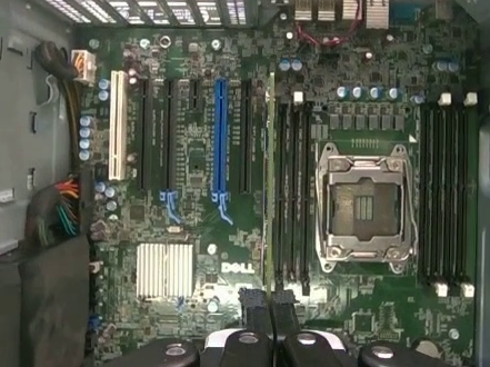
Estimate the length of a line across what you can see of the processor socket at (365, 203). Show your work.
Physical span ≈ 8.2 cm
Edges: (365, 156), (365, 260)
Span in the image = 260 - 156 = 104 px
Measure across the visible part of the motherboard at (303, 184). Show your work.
Physical span ≈ 30.3 cm
Edges: (96, 187), (476, 183)
Span in the image = sqrt((476 - 96)^2 + (187 - 183)^2) = 380 px
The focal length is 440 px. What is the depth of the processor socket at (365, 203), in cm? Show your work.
Distance from the camera = focal length * physical span / span in the image = 440 * 8.2 / 104 = 34.7 cm
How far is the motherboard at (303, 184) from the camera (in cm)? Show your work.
Distance from the camera = focal length * physical span / span in the image = 440 * 30.3 / 380 = 35.1 cm
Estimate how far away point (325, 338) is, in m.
0.100
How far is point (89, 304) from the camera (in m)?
0.351
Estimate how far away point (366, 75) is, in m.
0.351
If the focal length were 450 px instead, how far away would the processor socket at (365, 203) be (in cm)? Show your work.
Distance from the camera = focal length * physical span / span in the image = 450 * 8.2 / 104 = 35.5 cm
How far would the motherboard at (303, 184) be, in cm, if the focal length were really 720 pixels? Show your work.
Distance from the camera = focal length * physical span / span in the image = 720 * 30.3 / 380 = 57.4 cm
